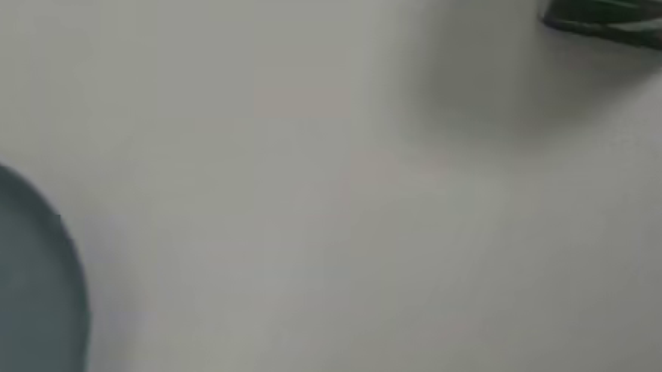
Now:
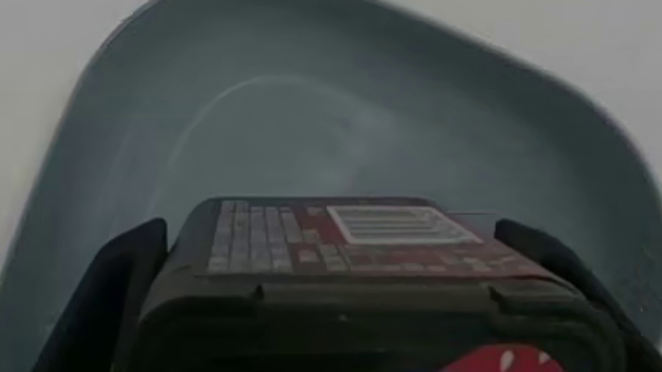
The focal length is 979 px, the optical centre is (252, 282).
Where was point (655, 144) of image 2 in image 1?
[97, 182]
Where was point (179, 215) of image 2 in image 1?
out of view
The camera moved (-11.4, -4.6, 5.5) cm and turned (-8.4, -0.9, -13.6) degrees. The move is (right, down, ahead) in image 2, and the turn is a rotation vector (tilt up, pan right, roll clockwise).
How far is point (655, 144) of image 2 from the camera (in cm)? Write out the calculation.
Same point in image 1: (97, 182)
Lens distortion: small
With the camera's turn undone = (97, 182) rotated by (8.4, 0.9, 13.6) degrees = (154, 2)
Shift in x = 154 - 655 = -501 px
Pixels from centre = 154 - 252 = -98 px
Depth = (focal length * move right - pixels from centre * move ahead) / shift = (979 * (-11.4) - (-98) * 5.5) / (-501) = (-11160.6 - (-539)) / (-501) = -10621.6 / (-501) = 21.2 cm
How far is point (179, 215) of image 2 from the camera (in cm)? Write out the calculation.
Same point in image 1: out of view, so can't triangulate
Depth ~ 22.9 cm
